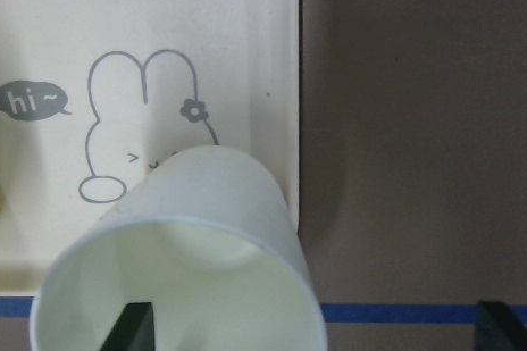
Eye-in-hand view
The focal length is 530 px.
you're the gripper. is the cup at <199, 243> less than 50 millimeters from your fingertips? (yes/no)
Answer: no
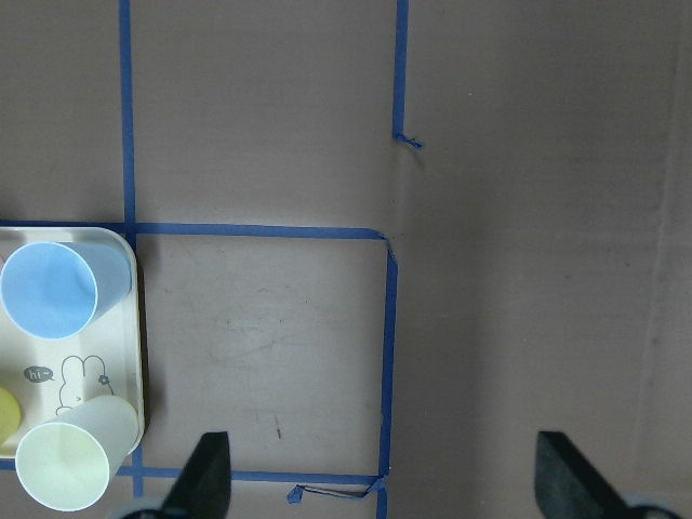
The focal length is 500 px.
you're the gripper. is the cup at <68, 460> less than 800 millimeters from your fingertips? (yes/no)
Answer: yes
